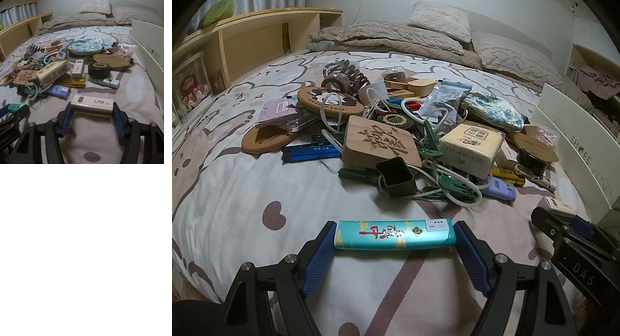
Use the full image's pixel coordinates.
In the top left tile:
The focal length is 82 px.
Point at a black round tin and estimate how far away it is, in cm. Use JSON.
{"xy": [99, 70], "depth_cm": 14.9}
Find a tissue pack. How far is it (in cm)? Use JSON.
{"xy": [53, 73], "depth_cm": 14.7}
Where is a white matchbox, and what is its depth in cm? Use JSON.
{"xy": [92, 105], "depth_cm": 9.9}
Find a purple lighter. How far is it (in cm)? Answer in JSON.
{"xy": [59, 90], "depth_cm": 14.7}
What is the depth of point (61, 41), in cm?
44.4
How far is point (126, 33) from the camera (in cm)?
42.7
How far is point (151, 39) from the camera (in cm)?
13.0
